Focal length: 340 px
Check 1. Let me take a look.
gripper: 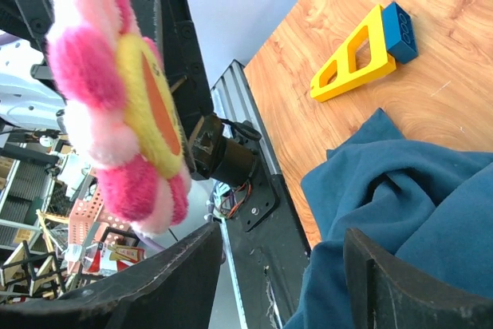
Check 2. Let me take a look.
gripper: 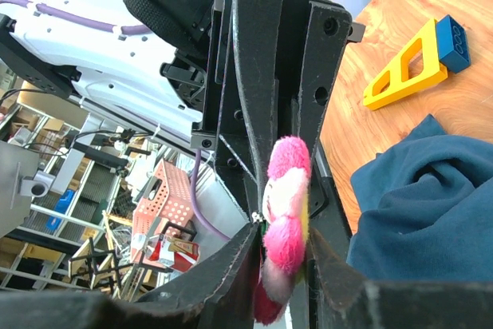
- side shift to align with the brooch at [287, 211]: Right: 4 mm.
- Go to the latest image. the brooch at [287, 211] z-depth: 108 mm.
